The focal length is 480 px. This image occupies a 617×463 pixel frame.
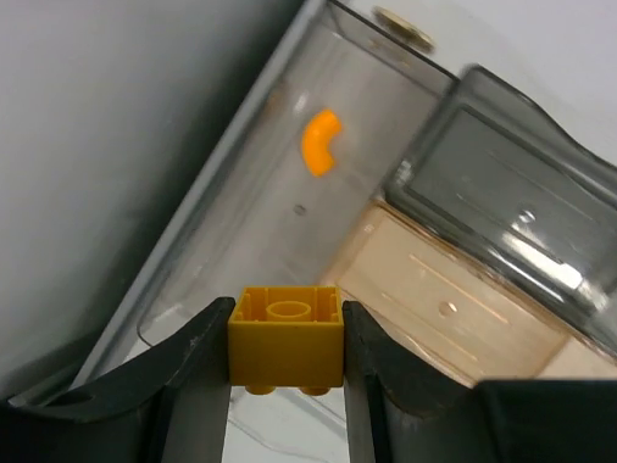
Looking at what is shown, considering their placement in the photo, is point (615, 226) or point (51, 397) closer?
point (615, 226)

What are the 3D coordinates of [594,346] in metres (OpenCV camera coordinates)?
(0.180, 0.073, 0.295)

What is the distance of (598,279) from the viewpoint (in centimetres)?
29.2

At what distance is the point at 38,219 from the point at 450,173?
28.6 centimetres

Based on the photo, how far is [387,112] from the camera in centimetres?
30.7

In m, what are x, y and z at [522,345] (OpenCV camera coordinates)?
(0.139, 0.074, 0.305)

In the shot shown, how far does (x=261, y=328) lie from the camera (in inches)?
4.89

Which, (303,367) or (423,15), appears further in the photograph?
(423,15)

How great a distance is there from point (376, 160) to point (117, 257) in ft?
0.971

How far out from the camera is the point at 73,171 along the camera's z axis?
0.337 m

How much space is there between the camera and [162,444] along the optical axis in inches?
2.86

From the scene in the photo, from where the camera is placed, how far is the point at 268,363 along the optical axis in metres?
0.126

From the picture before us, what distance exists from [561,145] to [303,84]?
0.164 m

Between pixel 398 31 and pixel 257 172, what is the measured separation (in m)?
0.127

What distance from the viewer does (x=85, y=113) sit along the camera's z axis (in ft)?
1.024

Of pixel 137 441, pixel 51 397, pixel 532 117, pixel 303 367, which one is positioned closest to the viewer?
pixel 137 441

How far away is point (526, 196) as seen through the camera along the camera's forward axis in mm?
296

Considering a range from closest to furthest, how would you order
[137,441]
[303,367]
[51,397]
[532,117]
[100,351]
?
[137,441]
[303,367]
[532,117]
[100,351]
[51,397]

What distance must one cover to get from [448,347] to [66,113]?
0.287 m

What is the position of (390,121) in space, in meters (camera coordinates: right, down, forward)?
(0.052, -0.070, 0.307)

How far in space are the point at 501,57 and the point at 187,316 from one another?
27.4 centimetres

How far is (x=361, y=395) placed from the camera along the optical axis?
84 mm
